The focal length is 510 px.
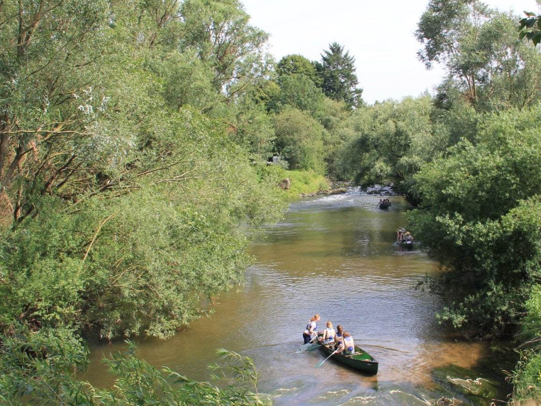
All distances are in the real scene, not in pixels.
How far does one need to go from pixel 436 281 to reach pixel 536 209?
18.6 feet

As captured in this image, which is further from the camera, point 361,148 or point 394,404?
point 361,148

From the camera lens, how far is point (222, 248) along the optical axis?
1820cm

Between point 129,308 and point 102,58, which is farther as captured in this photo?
point 129,308

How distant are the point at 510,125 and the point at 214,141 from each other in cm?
1098

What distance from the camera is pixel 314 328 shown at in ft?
55.6

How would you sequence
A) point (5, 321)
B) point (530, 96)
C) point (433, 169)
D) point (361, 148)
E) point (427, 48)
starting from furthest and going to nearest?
point (361, 148)
point (427, 48)
point (530, 96)
point (433, 169)
point (5, 321)

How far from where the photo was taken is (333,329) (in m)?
17.9

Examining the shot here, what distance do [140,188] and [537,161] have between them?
12738 mm

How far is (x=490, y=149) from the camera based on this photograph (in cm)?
1863

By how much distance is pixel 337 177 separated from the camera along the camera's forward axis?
68.6m

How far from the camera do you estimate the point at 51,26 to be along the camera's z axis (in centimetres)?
1333

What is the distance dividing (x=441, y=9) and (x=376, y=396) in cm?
3048

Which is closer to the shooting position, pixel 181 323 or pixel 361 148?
pixel 181 323

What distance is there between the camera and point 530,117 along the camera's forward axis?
1923 cm

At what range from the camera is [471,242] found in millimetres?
16272

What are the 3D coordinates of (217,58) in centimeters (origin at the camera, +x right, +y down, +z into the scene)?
(-333, -897, 3170)

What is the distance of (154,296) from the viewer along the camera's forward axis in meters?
15.9

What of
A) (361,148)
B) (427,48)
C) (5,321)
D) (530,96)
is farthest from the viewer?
(361,148)

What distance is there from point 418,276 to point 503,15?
15514mm

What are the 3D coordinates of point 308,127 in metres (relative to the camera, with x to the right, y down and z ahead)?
(4.71, -9.44, 64.29)

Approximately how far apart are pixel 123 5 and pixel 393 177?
29088 mm

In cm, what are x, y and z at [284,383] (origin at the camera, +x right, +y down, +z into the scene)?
(39, 511, 1460)
